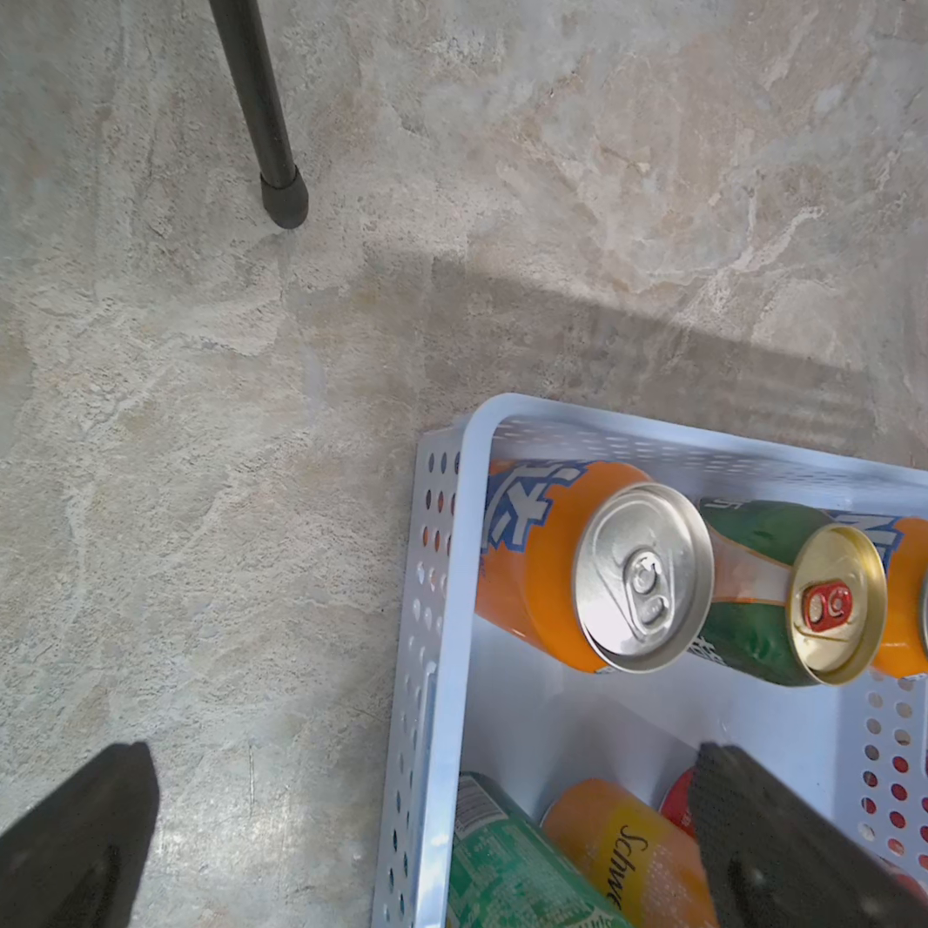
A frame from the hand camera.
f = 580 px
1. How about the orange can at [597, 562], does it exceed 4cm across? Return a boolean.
true
